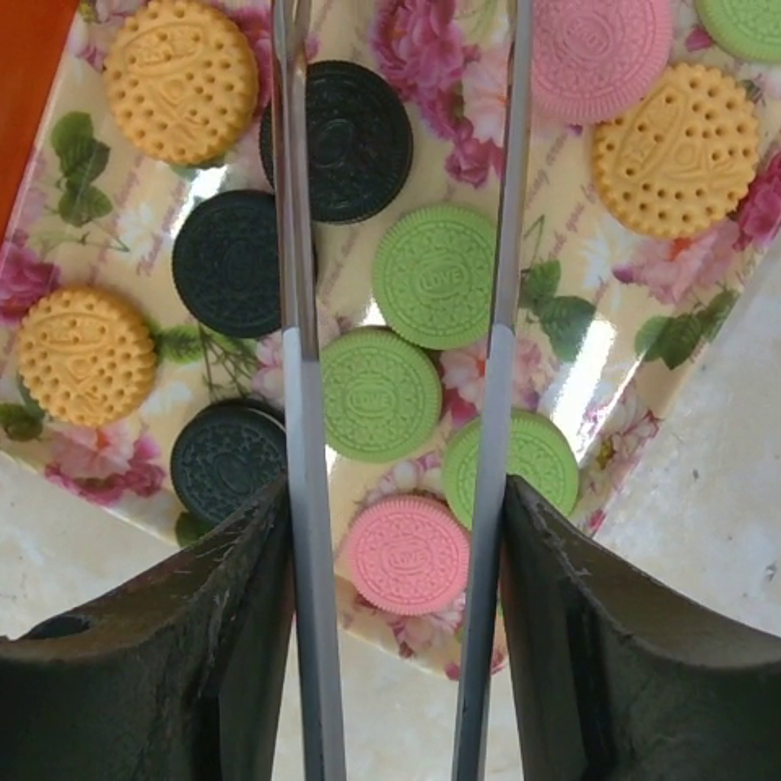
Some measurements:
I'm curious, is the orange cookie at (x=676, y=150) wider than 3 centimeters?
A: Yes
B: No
A
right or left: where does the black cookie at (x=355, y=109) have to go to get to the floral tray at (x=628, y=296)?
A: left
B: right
B
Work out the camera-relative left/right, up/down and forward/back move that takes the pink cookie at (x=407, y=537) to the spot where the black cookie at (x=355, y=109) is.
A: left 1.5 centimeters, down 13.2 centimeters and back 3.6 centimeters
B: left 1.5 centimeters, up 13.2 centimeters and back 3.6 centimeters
B
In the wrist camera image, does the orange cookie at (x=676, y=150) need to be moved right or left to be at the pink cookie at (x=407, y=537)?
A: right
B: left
B
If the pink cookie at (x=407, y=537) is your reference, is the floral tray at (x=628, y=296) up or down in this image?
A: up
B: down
A
